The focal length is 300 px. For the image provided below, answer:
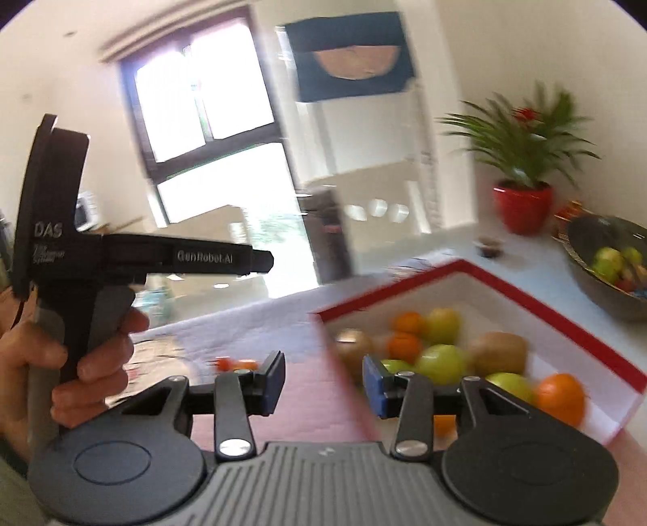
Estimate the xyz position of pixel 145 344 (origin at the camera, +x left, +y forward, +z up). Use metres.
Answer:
(0.338, 0.489, -0.109)

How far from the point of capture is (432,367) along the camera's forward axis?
26.8cm

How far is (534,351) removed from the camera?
277 mm

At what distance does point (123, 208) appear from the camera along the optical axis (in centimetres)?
178.4

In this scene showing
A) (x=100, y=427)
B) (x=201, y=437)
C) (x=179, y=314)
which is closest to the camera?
(x=100, y=427)

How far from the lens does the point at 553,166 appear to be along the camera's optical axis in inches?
18.34

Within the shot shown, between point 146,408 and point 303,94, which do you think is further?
point 303,94

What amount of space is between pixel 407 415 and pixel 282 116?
1998 millimetres

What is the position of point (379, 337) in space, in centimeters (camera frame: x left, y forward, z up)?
(-7.1, 38.3, -6.6)

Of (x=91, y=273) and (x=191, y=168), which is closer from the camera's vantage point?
(x=91, y=273)

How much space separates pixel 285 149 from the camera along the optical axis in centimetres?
181.8

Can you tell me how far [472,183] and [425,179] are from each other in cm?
26.8

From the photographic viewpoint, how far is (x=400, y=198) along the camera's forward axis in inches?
32.46

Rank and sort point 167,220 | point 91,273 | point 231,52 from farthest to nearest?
point 167,220, point 231,52, point 91,273

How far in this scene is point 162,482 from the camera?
0.041m

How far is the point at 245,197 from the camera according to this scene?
199.4cm

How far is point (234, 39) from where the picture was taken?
4.686 feet

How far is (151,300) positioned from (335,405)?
1.786ft

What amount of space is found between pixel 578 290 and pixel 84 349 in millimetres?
607

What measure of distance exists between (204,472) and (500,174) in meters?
0.853

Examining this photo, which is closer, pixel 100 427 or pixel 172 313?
pixel 100 427

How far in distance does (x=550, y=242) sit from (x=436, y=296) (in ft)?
1.281

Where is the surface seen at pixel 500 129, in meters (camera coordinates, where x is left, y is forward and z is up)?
(-0.375, 0.506, 0.336)
